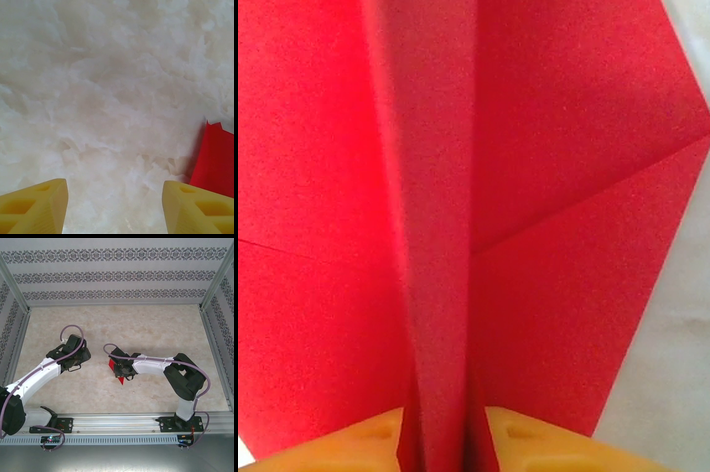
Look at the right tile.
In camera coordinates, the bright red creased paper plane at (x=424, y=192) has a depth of 3.4 inches.
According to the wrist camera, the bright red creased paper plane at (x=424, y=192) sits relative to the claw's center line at 1.7 inches up.
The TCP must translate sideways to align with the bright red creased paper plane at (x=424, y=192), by 0.2 inches left.
